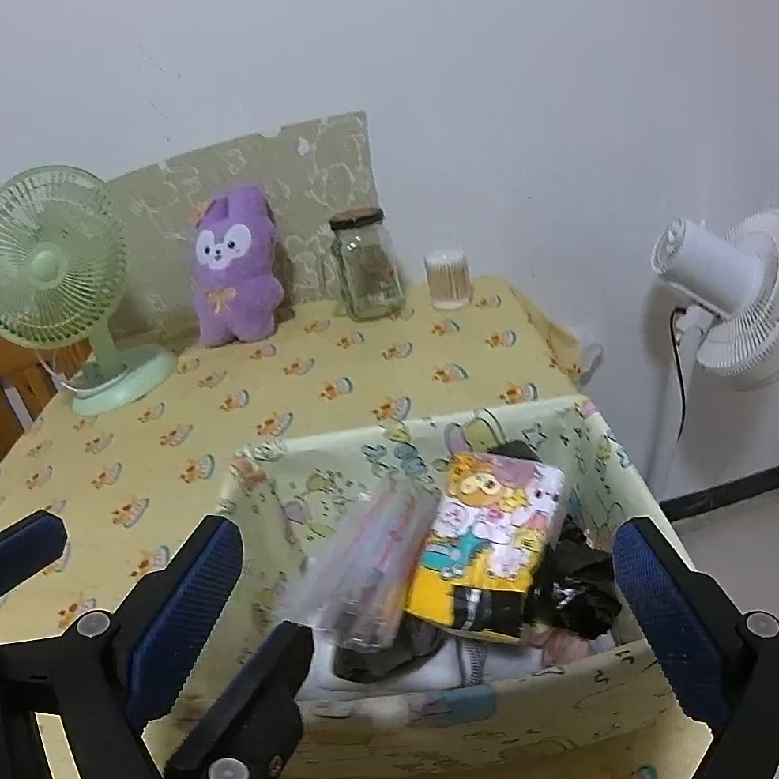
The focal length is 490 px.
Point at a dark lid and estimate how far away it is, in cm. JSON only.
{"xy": [361, 216], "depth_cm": 57.6}
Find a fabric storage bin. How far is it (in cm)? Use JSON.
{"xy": [287, 494], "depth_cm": 26.1}
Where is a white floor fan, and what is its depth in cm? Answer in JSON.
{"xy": [756, 284], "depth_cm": 56.4}
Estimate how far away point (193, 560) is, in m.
0.088
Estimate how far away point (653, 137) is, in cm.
64.5
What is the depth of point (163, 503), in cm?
36.9
